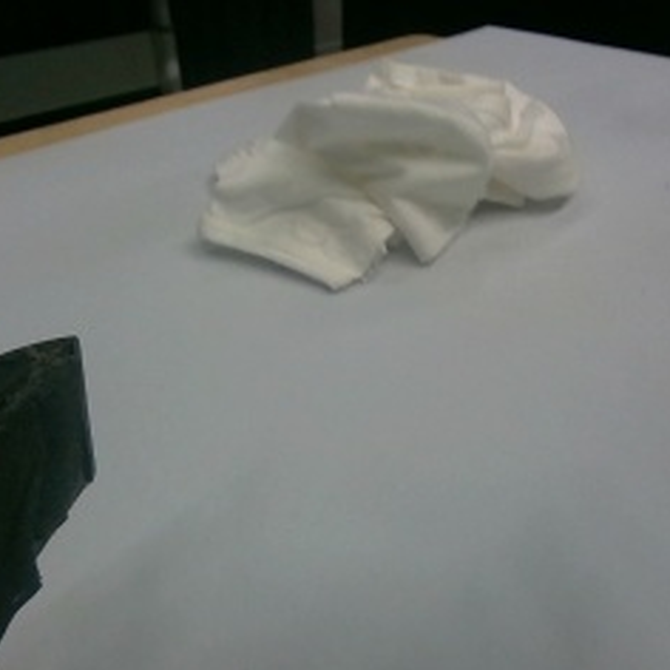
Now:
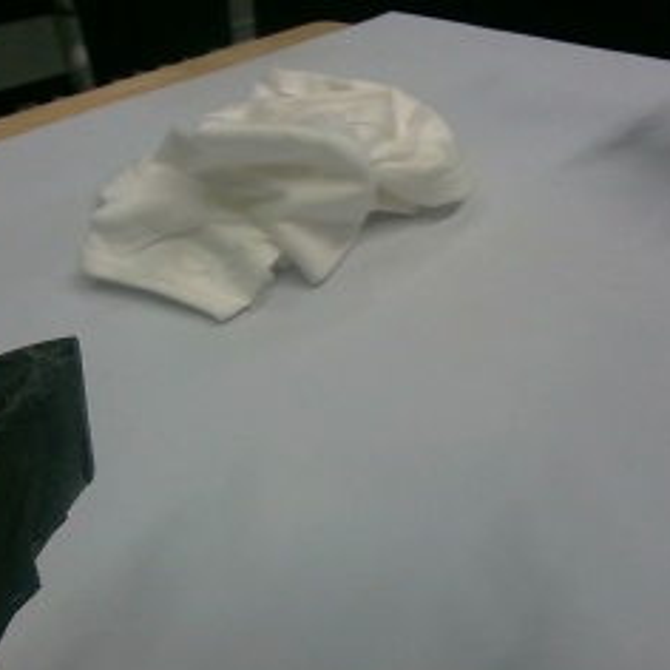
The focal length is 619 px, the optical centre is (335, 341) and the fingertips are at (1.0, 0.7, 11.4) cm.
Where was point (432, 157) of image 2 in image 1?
[546, 148]
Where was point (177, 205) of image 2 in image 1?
[296, 179]
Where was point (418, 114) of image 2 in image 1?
[532, 108]
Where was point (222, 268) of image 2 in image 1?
[336, 241]
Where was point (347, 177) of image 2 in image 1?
[466, 158]
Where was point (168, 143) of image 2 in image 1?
[291, 120]
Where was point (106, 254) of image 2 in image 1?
[225, 221]
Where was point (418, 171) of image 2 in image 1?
[532, 160]
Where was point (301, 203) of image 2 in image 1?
[418, 181]
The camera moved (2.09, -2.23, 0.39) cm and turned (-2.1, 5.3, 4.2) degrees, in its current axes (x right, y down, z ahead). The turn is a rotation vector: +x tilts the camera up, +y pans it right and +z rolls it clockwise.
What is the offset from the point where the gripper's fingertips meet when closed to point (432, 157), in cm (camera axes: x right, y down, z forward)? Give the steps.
In image 1: (546, 148)
Lens distortion: small
Without the rotation = (546, 148) rotated by (2.1, -5.3, -4.2) degrees = (471, 115)
Disparity in y = 115 − 157 = -42 px
Pixels from centre = 115 − 341 = -226 px
Depth = (focal length × move down − pixels from centre × move ahead) / disparity = (619 × (-2.23) − (-226) × 0.39) / (-42) = (-1380.37 − (-88.14)) / (-42) = -1292.23 / (-42) = 30.8 cm
Right of the camera = (x − centre x) × depth / focal length = (432 − 335) × 30.8 / 619 = 4.8 cm
Down from the camera = (y − centre y) × depth / focal length = (157 − 341) × 30.8 / 619 = -9.2 cm
Offset = (right, down, depth) − fingertips = (4.8, -9.2, 30.8) − (1.0, 0.7, 11.4) = (3.8, -9.9, 19.4) cm
Between the fingers? no
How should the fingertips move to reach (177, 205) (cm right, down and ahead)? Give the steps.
In image 1: (296, 179)
Lens distortion: small
Without the rotation = (296, 179) rotated by (2.1, -5.3, -4.2) degrees = (224, 158)
Disparity in x = 224 − 177 = 47 px
Pixels from centre = 224 − 335 = -111 px
Depth = (focal length × move right − pixels from centre × move ahead) / disparity = (619 × 2.09 − (-111) × 0.39) / 47 = (1293.71 − (-43.29)) / 47 = 1337 / 47 = 28.4 cm
Right of the camera = (x − centre x) × depth / focal length = (177 − 335) × 28.4 / 619 = -7.2 cm
Down from the camera = (y − centre y) × depth / focal length = (205 − 341) × 28.4 / 619 = -6.2 cm
Offset = (right, down, depth) − fingertips = (-7.2, -6.2, 28.4) − (1.0, 0.7, 11.4) = (-8.2, -6.9, 17.0) cm
Between the fingers? no
